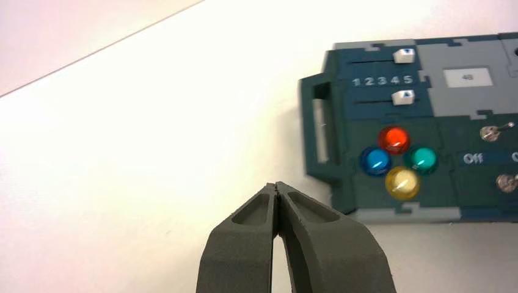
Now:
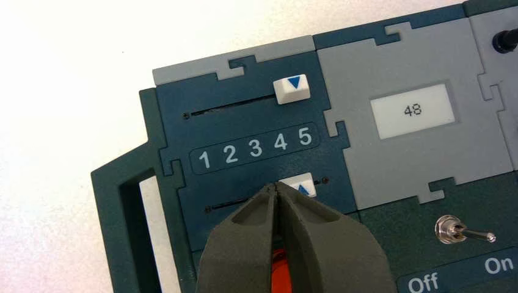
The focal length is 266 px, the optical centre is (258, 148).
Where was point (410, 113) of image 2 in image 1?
[466, 78]
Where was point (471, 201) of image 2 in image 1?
[503, 122]
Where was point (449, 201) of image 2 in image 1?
[490, 121]
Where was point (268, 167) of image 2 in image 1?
[388, 90]
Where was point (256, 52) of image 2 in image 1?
[384, 42]
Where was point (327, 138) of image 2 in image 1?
[419, 82]
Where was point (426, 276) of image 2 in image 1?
[475, 154]
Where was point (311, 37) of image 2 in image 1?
[413, 40]
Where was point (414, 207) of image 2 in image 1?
[467, 120]
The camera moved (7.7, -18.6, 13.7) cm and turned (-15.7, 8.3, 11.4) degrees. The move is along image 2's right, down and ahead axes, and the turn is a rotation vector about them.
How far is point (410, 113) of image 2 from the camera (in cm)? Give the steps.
In image 1: (466, 78)
Lens distortion: small
With the camera's turn undone = (466, 78) rotated by (15.7, -8.3, -11.4) degrees = (407, -36)
Parallax in y = -36 - 113 = -149 px
Pixels from centre = -36 - 148 = -184 px
Depth = (focal length * move down - pixels from centre * move ahead) / parallax = (266 * (-18.6) - (-184) * 13.7) / (-149) = (-4947.6 - (-2520.8)) / (-149) = -2426.8 / (-149) = 16.3 cm
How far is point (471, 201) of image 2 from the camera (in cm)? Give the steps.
In image 1: (503, 122)
Lens distortion: small
With the camera's turn undone = (503, 122) rotated by (15.7, -8.3, -11.4) degrees = (441, 8)
Parallax in y = 8 - 201 = -193 px
Pixels from centre = 8 - 148 = -140 px
Depth = (focal length * move down - pixels from centre * move ahead) / parallax = (266 * (-18.6) - (-140) * 13.7) / (-193) = (-4947.6 - (-1918)) / (-193) = -3029.6 / (-193) = 15.7 cm
